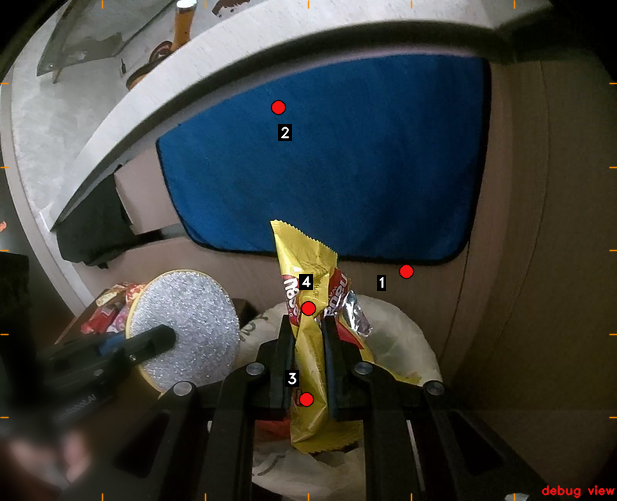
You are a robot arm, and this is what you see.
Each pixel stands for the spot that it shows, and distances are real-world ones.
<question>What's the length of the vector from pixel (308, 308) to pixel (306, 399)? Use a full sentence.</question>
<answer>The straight-line distance between pixel (308, 308) and pixel (306, 399) is 41 millimetres.</answer>
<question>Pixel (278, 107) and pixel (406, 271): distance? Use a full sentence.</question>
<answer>As the crow flies, pixel (278, 107) to pixel (406, 271) is 221 millimetres.</answer>
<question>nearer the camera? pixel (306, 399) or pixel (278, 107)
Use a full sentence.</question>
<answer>Of pixel (306, 399) and pixel (278, 107), the one in front from the camera's view is pixel (306, 399).</answer>
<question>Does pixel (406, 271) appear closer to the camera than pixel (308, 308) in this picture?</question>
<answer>nope</answer>
